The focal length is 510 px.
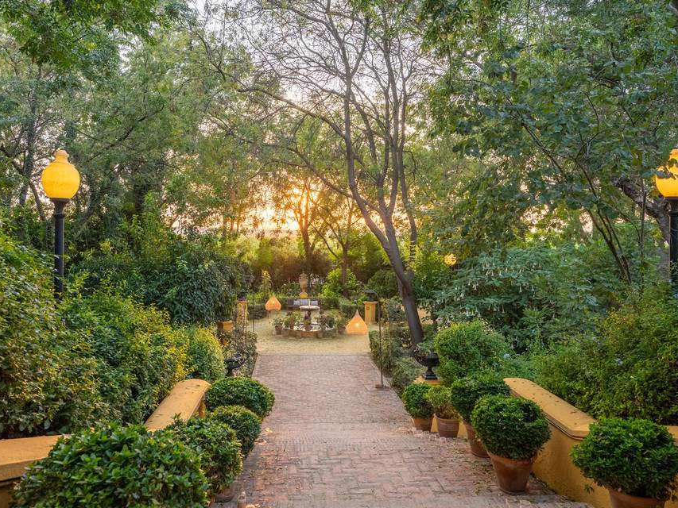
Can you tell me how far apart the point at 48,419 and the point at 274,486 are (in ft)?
7.20

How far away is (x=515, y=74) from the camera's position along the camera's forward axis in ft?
24.9

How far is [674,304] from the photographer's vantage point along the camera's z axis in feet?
13.0

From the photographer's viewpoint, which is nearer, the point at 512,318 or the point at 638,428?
the point at 638,428

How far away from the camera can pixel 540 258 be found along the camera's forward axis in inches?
464

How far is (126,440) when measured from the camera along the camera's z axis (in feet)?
8.37

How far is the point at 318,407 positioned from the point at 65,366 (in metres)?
7.79

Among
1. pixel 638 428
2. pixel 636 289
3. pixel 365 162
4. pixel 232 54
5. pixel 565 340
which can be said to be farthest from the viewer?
pixel 365 162

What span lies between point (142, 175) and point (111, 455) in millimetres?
12944

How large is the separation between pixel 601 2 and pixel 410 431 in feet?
25.1

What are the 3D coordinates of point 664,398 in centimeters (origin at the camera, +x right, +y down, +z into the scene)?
(240, 107, 371)

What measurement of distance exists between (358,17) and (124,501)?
11364 mm

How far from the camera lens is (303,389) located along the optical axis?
12.4 m

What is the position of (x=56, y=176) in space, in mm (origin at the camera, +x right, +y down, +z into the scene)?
(-3175, -870, 5818)

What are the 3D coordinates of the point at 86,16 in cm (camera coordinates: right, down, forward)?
(-295, -278, 605)

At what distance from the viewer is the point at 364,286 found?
26.1 m

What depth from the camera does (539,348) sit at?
8.18 meters

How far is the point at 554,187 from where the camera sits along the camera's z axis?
492 centimetres

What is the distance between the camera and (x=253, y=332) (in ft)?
55.9

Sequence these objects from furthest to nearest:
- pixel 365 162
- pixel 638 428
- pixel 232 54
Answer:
pixel 365 162 > pixel 232 54 > pixel 638 428

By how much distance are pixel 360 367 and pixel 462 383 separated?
32.8 ft

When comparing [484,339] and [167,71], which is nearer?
[484,339]

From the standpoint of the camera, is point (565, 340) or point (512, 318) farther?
point (512, 318)
